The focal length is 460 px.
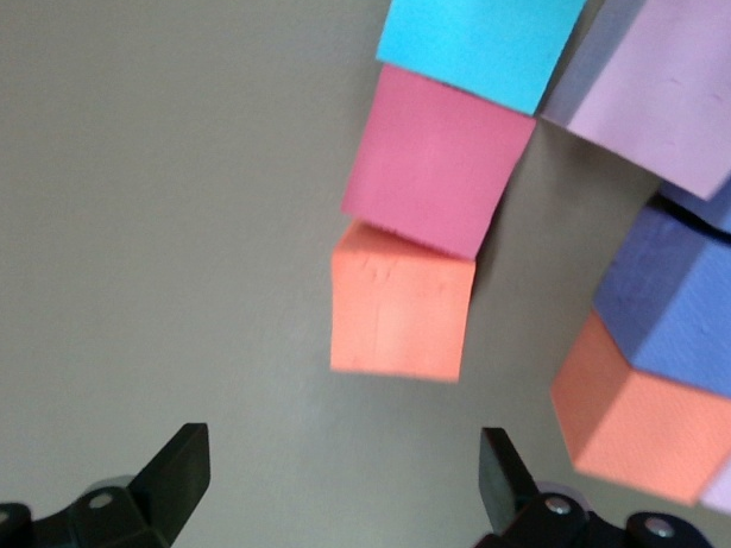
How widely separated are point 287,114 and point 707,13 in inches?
6.82

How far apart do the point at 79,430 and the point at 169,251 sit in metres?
0.185

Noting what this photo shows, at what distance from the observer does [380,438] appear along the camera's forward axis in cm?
30.8

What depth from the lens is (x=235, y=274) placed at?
0.903 feet

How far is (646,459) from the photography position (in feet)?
0.688

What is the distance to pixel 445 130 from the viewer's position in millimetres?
170

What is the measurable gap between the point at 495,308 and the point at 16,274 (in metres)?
0.305

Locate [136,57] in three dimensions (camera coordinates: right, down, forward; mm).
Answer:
(-116, -110, 234)

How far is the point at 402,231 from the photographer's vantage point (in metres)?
0.187

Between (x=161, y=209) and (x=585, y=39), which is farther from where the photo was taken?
(x=161, y=209)

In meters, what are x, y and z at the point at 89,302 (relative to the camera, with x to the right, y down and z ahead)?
(-0.180, 0.019, 0.302)

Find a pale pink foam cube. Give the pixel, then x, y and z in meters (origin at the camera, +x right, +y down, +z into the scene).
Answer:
(680,82), at (0.107, -0.065, 0.153)

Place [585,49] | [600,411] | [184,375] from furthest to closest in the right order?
[184,375] > [600,411] > [585,49]

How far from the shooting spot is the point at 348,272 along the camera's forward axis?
0.648ft

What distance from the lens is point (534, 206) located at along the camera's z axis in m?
0.231

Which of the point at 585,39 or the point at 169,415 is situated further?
the point at 169,415

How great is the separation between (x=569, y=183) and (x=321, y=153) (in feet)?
0.411

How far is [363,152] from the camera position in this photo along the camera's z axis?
0.178 m
